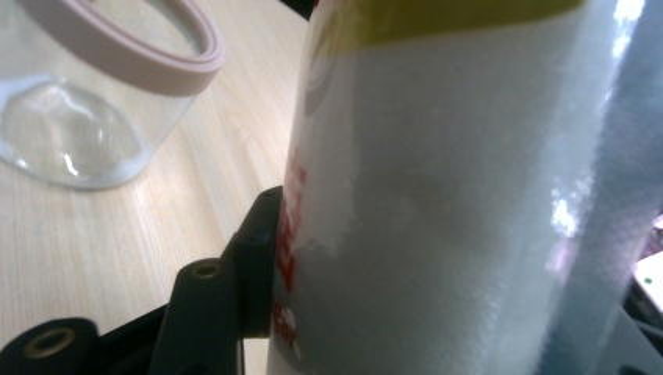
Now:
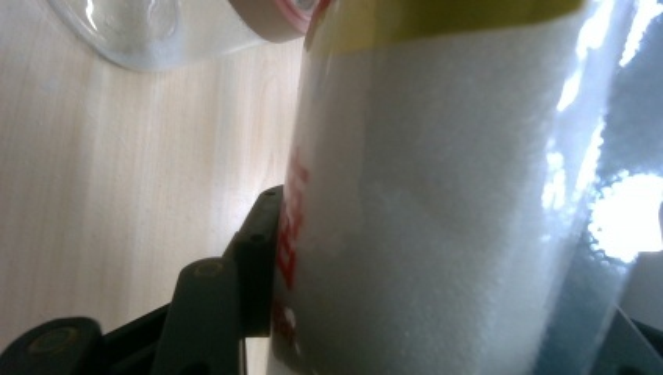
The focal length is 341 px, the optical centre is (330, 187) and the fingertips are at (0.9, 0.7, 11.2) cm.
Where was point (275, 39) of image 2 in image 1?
[201, 93]
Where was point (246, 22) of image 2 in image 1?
[163, 94]
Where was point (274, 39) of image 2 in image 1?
[200, 94]
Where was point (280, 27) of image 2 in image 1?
[195, 78]
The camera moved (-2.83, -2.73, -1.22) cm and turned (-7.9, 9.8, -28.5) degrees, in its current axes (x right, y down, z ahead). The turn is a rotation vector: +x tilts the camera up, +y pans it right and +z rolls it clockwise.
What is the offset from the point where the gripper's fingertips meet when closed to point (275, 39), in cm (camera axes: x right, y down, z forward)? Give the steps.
Same point in image 1: (201, 93)
Lens distortion: small
With the camera's turn undone = (201, 93) rotated by (7.9, -9.8, 28.5) degrees = (205, -41)
Shift in y = -41 - 39 = -80 px
Pixels from centre = -41 - 187 = -228 px
Depth = (focal length · move down - pixels from centre · move ahead) / shift = (341 · (-2.73) - (-228) · (-1.22)) / (-80) = (-930.93 - 278.16) / (-80) = -1209.09 / (-80) = 15.1 cm
Right of the camera = (x - centre x) · depth / focal length = (275 - 330) · 15.1 / 341 = -2.4 cm
Down from the camera = (y - centre y) · depth / focal length = (39 - 187) · 15.1 / 341 = -6.6 cm
Offset = (right, down, depth) - fingertips = (-2.4, -6.6, 15.1) - (0.9, 0.7, 11.2) = (-3.3, -7.3, 3.9) cm
Between the fingers? no
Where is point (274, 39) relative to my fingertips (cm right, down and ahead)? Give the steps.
Same point in image 1: (200, 94)
Lens distortion: small
With the camera's turn undone = (200, 94) rotated by (7.9, -9.8, 28.5) degrees = (203, -41)
Shift in y = -41 - 39 = -80 px
Pixels from centre = -41 - 187 = -228 px
Depth = (focal length · move down - pixels from centre · move ahead) / shift = (341 · (-2.73) - (-228) · (-1.22)) / (-80) = (-930.93 - 278.16) / (-80) = -1209.09 / (-80) = 15.1 cm
Right of the camera = (x - centre x) · depth / focal length = (274 - 330) · 15.1 / 341 = -2.5 cm
Down from the camera = (y - centre y) · depth / focal length = (39 - 187) · 15.1 / 341 = -6.6 cm
Offset = (right, down, depth) - fingertips = (-2.5, -6.6, 15.1) - (0.9, 0.7, 11.2) = (-3.4, -7.3, 3.9) cm
Between the fingers? no
